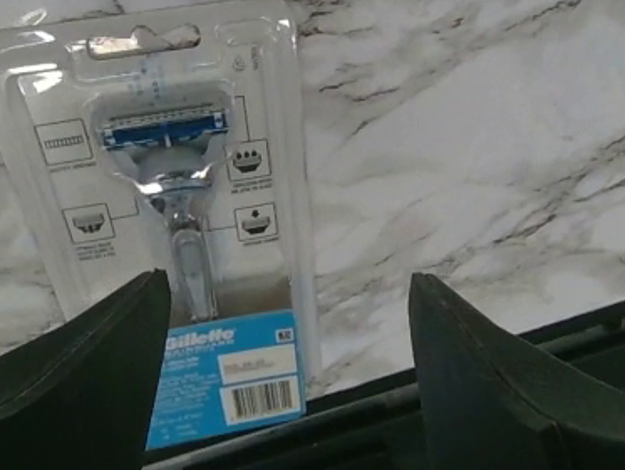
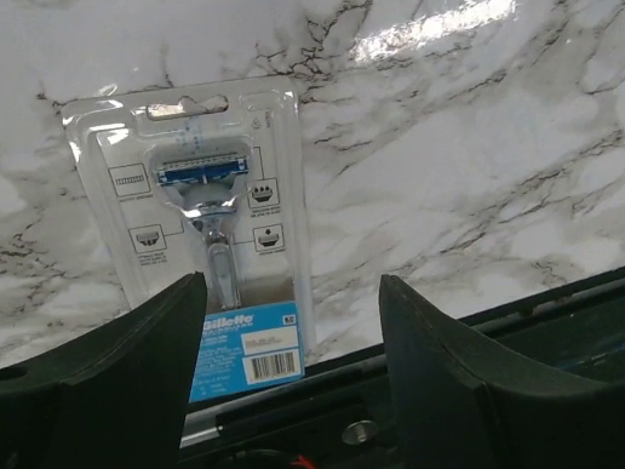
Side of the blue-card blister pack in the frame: left.
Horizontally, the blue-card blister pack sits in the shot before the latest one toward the left.
